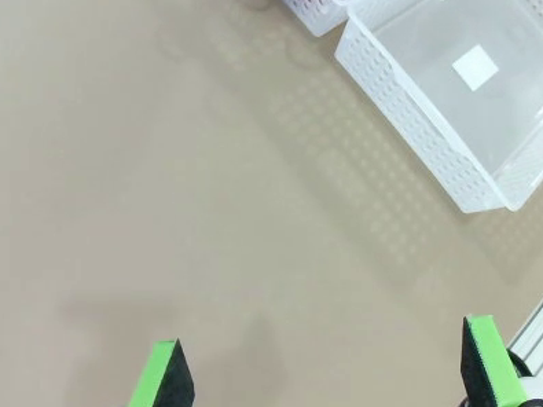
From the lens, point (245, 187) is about 15.9 in away.
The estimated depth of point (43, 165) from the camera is 14.7 in.
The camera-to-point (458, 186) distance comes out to 16.3 in.
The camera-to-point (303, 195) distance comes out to 16.2 in.
